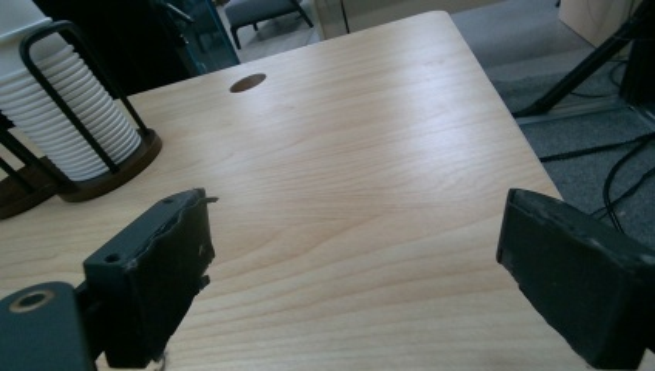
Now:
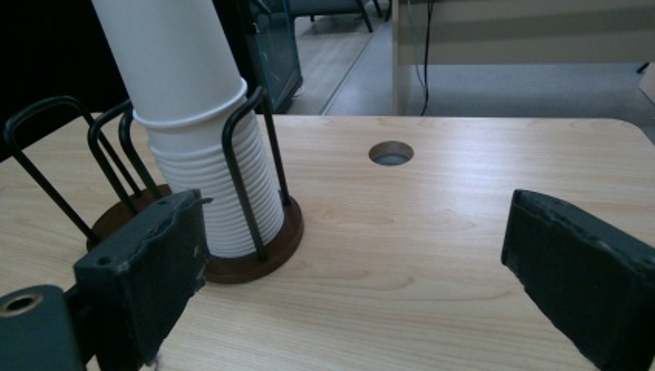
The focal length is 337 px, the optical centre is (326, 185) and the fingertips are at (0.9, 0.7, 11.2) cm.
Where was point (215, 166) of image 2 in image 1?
[30, 88]
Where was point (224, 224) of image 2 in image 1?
[67, 147]
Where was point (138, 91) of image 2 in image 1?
out of view
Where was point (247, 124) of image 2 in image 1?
[59, 50]
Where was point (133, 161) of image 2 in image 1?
out of view
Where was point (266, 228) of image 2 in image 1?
[114, 148]
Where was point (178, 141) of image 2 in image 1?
out of view
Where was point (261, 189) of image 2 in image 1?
[94, 111]
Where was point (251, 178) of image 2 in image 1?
[74, 100]
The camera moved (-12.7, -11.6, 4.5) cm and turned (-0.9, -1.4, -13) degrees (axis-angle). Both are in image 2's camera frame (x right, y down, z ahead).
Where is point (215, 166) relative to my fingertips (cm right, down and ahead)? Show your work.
Same point in image 1: (30, 88)
Lens distortion: small
Corrected for the turn = (30, 88) rotated by (0.9, 1.4, 13) degrees = (72, 22)
Shift in y = 22 - 166 = -144 px
Pixels from centre = 22 - 185 = -163 px
Depth = (focal length * move down - pixels from centre * move ahead) / shift = (337 * (-11.6) - (-163) * 4.5) / (-144) = (-3909.2 - (-733.5)) / (-144) = -3175.7 / (-144) = 22.1 cm
Right of the camera = (x - centre x) * depth / focal length = (215 - 326) * 22.1 / 337 = -7.3 cm
Down from the camera = (y - centre y) * depth / focal length = (166 - 185) * 22.1 / 337 = -1.2 cm
Offset = (right, down, depth) - fingertips = (-7.3, -1.2, 22.1) - (0.9, 0.7, 11.2) = (-8.2, -1.9, 10.9) cm
Would closing now pinch that exact spot? no
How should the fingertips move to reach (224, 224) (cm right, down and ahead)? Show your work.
Same point in image 1: (67, 147)
Lens distortion: small
Corrected for the turn = (67, 147) rotated by (0.9, 1.4, 13) degrees = (94, 87)
Shift in y = 87 - 224 = -137 px
Pixels from centre = 87 - 185 = -98 px
Depth = (focal length * move down - pixels from centre * move ahead) / shift = (337 * (-11.6) - (-98) * 4.5) / (-137) = (-3909.2 - (-441)) / (-137) = -3468.2 / (-137) = 25.3 cm
Right of the camera = (x - centre x) * depth / focal length = (224 - 326) * 25.3 / 337 = -7.7 cm
Down from the camera = (y - centre y) * depth / focal length = (224 - 185) * 25.3 / 337 = 2.9 cm
Offset = (right, down, depth) - fingertips = (-7.7, 2.9, 25.3) - (0.9, 0.7, 11.2) = (-8.6, 2.2, 14.1) cm
Would closing now pinch that exact spot? no
